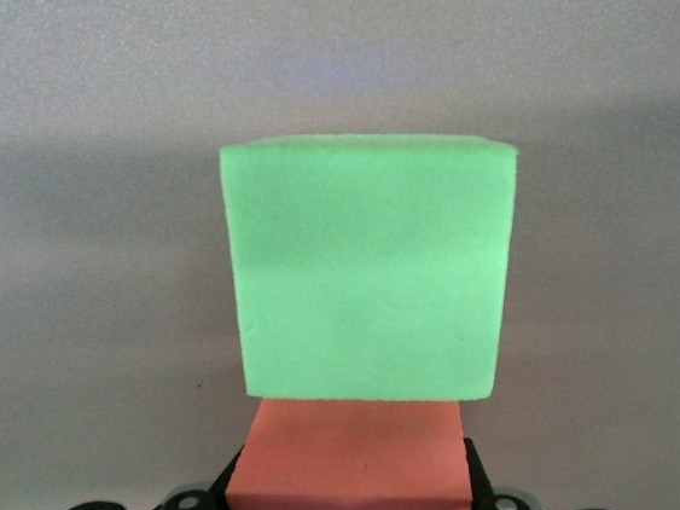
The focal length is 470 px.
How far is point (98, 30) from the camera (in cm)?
13.4
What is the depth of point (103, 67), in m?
0.138
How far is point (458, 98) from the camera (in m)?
0.139
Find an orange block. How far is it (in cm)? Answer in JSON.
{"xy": [347, 488], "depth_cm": 11.1}
